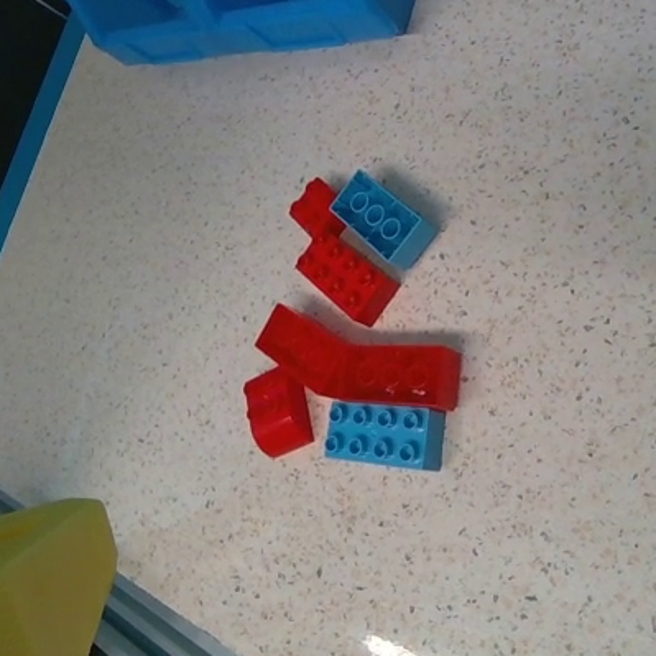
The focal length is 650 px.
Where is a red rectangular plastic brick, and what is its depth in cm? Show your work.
Pixel: (346, 277)
Edges: (331, 298), (363, 256)
Size in pixels = sqrt((363 - 331)**2 + (298 - 256)**2) = 53 px
Actual size ~ 3.1 cm
Distance from the camera = focal length * actual size / size in pixels = 650 * 3.1 / 53 = 38.0 cm
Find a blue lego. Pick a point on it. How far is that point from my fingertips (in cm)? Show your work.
Where the fingertips would meet: pixel (414, 530), depth ~ 9.3 cm
Blue lego: pixel (393, 436), depth ~ 33.8 cm
Forward = object depth - fingertip depth = 33.8 - 9.3 = 24.5 cm
Right of the fingertips ~ -0.7 cm
Down from the fingertips ~ 4.2 cm
Total distance = sqrt(forward**2 + right**2 + down**2) = sqrt(24.5**2 + (-0.7)**2 + 4.2**2) = 24.9 cm
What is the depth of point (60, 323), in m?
0.567
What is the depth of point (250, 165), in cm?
49.1
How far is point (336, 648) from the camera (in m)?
0.342
